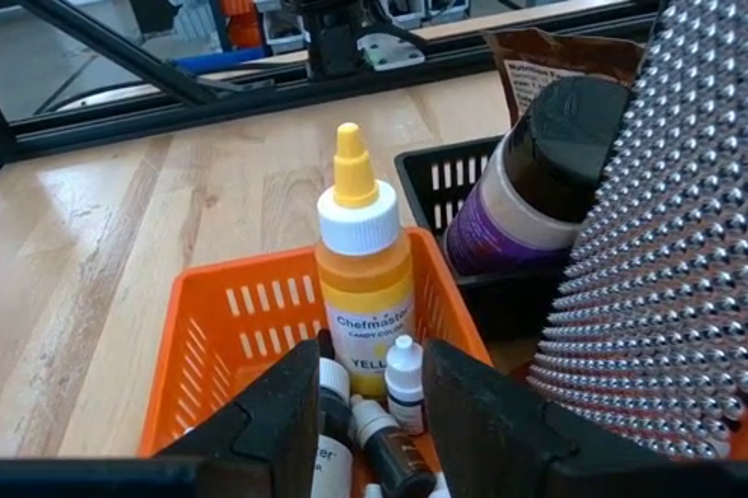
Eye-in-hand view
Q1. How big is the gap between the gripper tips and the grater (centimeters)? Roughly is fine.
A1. 6cm

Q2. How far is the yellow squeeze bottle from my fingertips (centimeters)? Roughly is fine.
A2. 6cm

